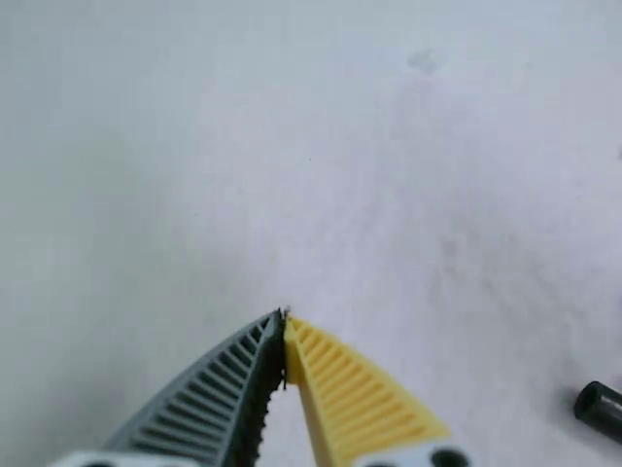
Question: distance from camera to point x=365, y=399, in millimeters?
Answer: Roughly 95 mm

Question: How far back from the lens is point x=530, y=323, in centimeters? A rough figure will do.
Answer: Roughly 20 cm

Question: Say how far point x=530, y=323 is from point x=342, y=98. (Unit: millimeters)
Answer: Roughly 153 mm

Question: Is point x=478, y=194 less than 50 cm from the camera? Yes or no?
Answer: Yes

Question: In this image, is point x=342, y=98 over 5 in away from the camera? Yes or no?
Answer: Yes

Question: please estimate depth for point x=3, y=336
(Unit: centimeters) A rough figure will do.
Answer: Roughly 19 cm

